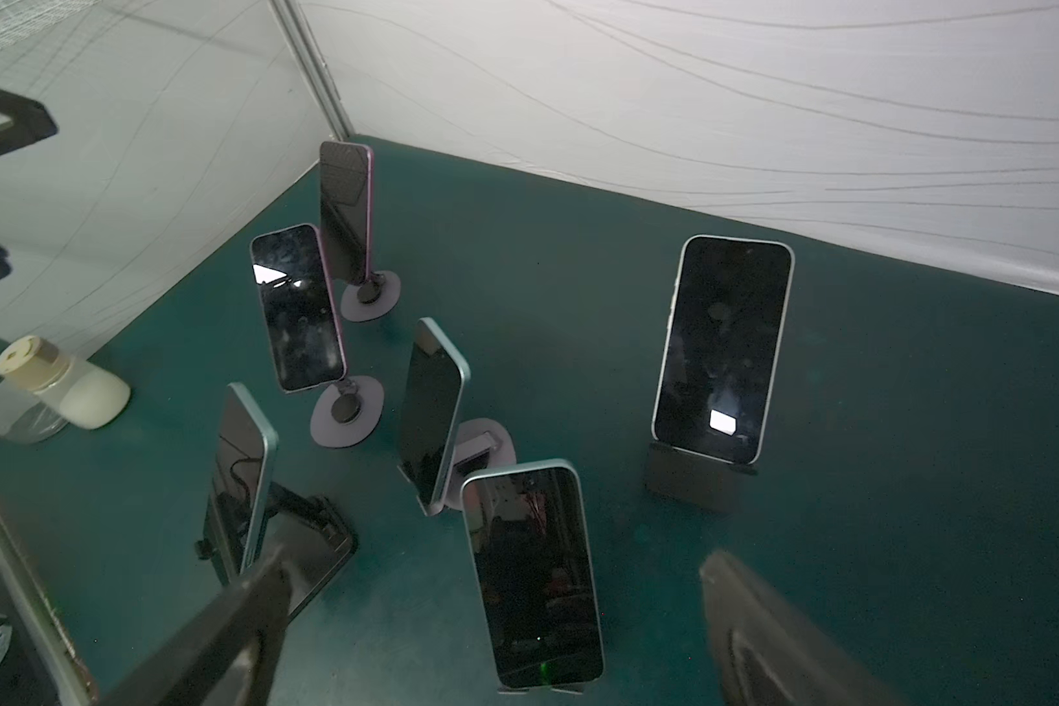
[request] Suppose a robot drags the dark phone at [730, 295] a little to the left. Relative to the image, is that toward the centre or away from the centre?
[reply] Toward the centre
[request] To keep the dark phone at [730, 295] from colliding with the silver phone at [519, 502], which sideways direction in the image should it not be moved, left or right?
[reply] Left
